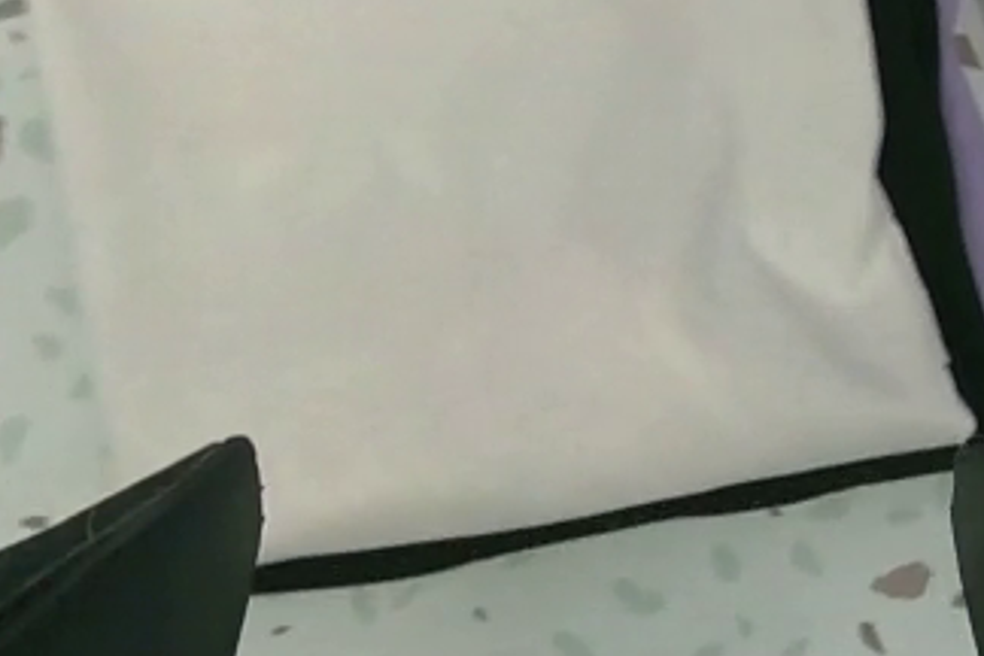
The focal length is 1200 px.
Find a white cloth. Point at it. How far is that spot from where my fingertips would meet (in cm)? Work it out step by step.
Where the fingertips would meet: pixel (602, 472), depth ≈ 14.9 cm
White cloth: pixel (478, 201), depth ≈ 35.3 cm
Forward = object depth - fingertip depth = 35.3 - 14.9 = 20.4 cm
Right of the fingertips ≈ -3.8 cm
Down from the fingertips ≈ -5.5 cm
Straight-line distance = √(forward² + right² + down²) = √(20.4² + (-3.8)² + (-5.5)²) = 21.5 cm
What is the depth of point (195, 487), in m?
0.13
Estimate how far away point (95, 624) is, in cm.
10.2
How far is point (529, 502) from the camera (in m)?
0.35
